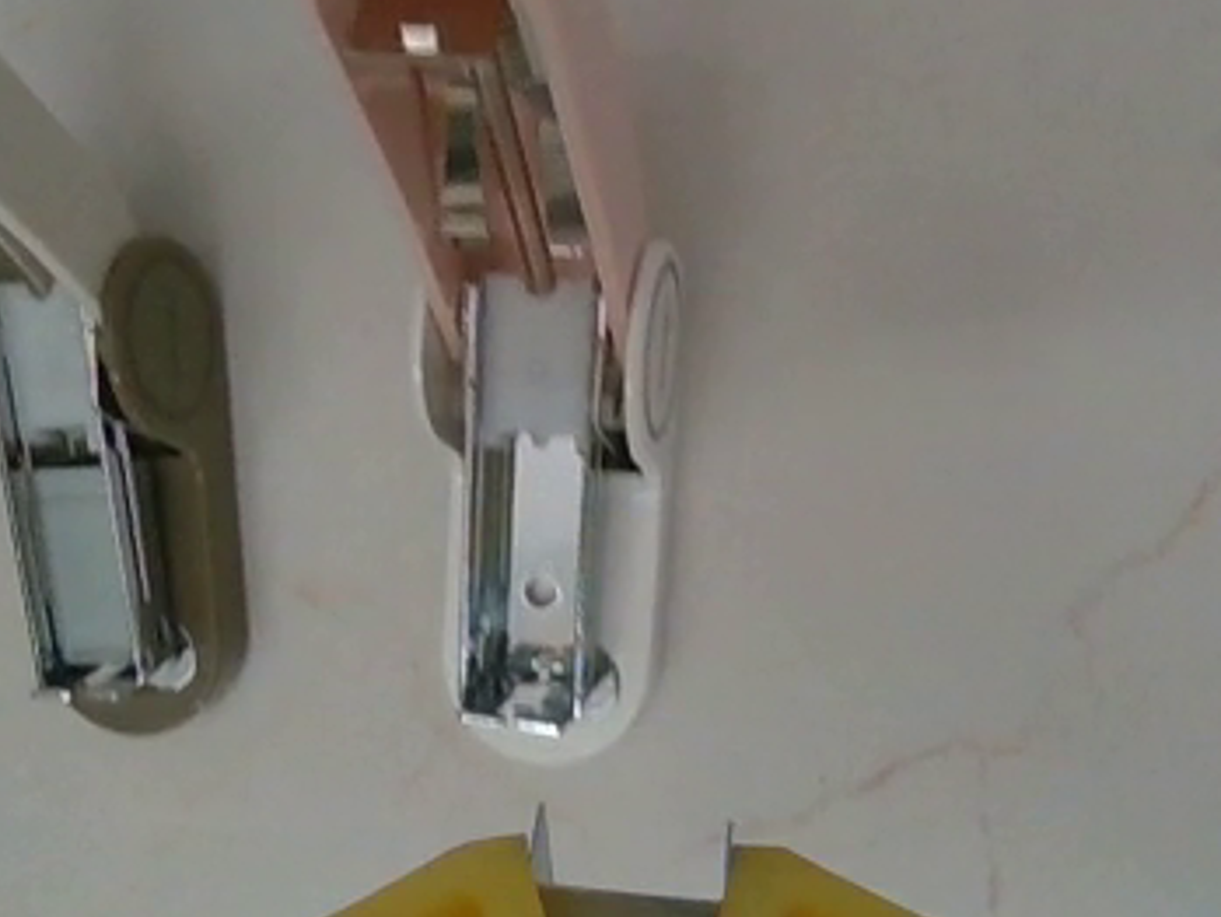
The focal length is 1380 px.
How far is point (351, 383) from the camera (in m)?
0.18
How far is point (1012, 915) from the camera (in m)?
0.17
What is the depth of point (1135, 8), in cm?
15.8
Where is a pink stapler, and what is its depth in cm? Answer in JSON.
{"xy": [463, 12], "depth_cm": 11.2}
